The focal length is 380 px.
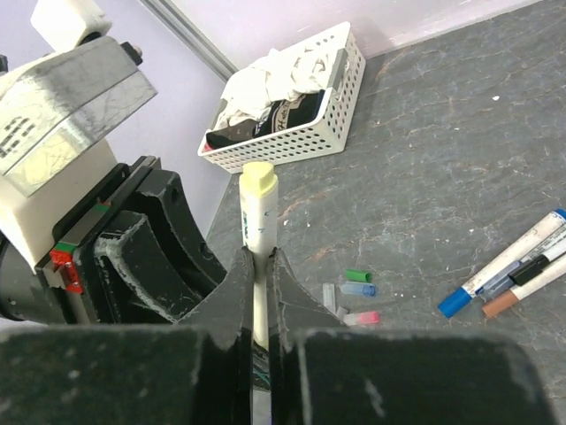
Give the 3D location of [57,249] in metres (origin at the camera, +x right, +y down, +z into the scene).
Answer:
(-0.079, 0.013, 0.129)

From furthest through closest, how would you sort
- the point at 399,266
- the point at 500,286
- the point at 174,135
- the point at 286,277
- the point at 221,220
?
1. the point at 174,135
2. the point at 221,220
3. the point at 399,266
4. the point at 500,286
5. the point at 286,277

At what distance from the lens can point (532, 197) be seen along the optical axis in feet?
1.280

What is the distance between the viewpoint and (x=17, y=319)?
16.6 centimetres

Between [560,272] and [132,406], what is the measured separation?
0.400 meters

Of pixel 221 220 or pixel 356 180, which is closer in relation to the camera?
pixel 356 180

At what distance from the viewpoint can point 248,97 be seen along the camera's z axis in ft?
2.160

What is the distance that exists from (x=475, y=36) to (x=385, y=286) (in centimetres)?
37.4

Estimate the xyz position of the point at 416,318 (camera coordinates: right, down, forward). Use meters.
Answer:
(0.139, 0.111, 0.404)

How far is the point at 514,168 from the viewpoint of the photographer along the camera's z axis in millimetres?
416

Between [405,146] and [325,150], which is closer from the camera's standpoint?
[405,146]

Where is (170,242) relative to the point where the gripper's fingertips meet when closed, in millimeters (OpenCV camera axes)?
(-41, -4, 16)

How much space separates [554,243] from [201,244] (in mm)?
328

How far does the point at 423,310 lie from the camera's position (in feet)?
1.326

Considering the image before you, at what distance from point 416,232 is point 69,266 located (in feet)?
1.300

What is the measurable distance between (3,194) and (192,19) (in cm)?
74.0

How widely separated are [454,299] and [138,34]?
688mm

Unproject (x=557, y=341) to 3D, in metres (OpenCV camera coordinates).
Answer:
(0.227, 0.107, 0.323)

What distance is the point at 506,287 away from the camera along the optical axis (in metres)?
0.360

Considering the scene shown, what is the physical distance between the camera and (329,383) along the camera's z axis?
32 mm

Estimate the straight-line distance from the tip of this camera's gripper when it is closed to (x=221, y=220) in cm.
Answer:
57.8

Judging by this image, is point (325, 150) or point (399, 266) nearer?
point (399, 266)

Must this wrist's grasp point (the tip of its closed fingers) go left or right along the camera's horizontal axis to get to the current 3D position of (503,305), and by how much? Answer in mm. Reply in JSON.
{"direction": "right", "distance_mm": 208}

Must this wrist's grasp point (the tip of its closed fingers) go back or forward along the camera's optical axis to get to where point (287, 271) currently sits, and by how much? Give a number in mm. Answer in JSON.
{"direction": "back", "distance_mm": 32}

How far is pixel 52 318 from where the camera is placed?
15.2 cm

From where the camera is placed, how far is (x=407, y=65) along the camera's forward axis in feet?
1.968

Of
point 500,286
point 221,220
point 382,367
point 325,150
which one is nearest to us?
point 382,367
